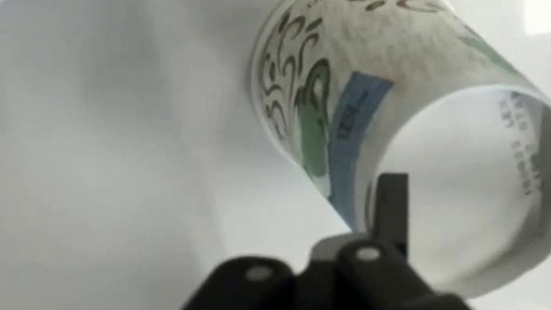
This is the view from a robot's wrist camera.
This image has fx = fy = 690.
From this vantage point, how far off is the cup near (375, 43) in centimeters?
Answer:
Around 19.5 cm.
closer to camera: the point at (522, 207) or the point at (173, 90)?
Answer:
The point at (522, 207).
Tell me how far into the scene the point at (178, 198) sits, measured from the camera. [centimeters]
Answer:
Around 27.6 cm.
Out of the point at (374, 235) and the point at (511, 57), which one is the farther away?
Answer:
The point at (511, 57).
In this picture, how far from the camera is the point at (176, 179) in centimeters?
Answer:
Around 27.2 cm.
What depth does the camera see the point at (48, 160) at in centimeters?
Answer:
Around 26.2 cm.
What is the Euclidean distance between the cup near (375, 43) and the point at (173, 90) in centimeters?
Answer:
Around 9.2 cm.
